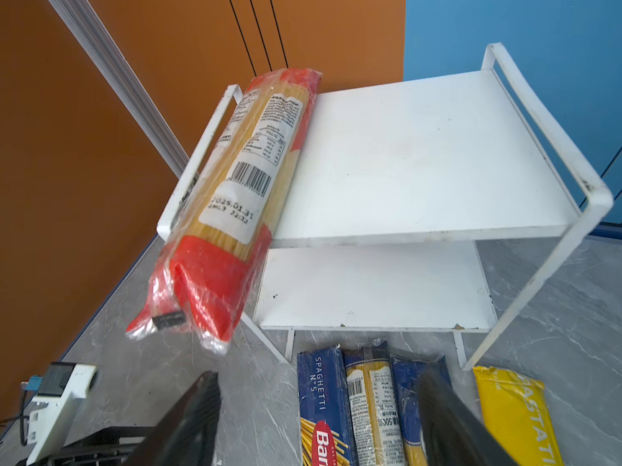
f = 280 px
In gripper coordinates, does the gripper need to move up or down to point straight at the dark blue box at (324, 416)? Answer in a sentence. In the gripper's frame, pointing straight at the dark blue box at (324, 416) requires the gripper to move down.
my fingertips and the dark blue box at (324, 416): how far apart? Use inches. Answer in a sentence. The dark blue box at (324, 416) is located 14.4 in from the end effector's fingertips.
